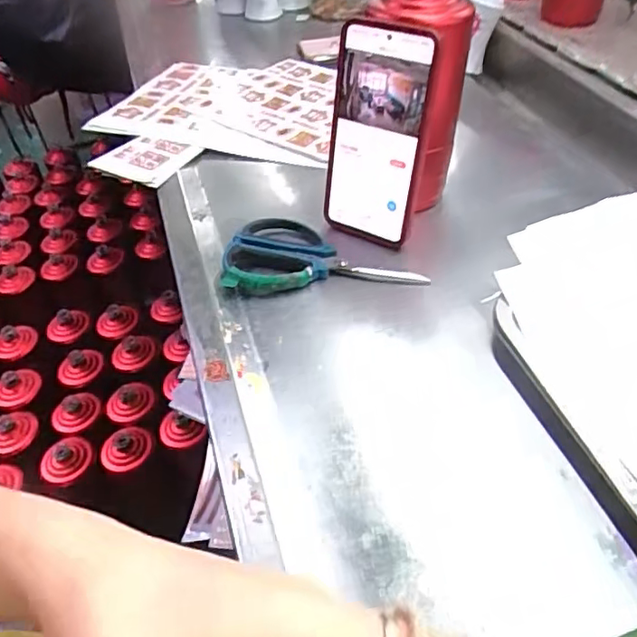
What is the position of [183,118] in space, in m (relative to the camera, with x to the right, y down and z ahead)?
(-0.156, -0.231, 0.682)

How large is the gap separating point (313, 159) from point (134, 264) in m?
0.71

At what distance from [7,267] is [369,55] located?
1007 millimetres

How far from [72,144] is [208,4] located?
0.84 m

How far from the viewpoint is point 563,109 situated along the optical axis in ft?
2.32

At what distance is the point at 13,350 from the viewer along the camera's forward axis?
3.447 ft

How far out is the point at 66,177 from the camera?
147.6 cm

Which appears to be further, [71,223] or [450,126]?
[71,223]

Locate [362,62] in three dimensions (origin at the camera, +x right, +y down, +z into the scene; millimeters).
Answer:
(34, -198, 456)

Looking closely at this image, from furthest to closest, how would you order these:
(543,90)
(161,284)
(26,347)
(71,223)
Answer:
(71,223) → (161,284) → (26,347) → (543,90)

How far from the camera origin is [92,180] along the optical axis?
4.612 feet

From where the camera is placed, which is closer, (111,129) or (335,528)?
(335,528)

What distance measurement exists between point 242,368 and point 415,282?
0.16m

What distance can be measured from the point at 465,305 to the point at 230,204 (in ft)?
1.05

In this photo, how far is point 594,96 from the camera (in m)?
0.68

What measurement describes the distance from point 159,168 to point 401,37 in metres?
0.28

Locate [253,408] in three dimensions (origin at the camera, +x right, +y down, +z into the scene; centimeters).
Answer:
(-4.3, 5.9, 38.9)

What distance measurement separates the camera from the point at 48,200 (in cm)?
138.2

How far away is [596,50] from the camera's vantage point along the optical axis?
76.5 cm

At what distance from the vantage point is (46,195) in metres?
1.38

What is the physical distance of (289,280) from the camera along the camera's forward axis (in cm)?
46.9

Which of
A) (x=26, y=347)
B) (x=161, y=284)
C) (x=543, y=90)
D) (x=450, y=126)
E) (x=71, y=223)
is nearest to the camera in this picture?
(x=450, y=126)

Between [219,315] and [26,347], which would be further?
[26,347]
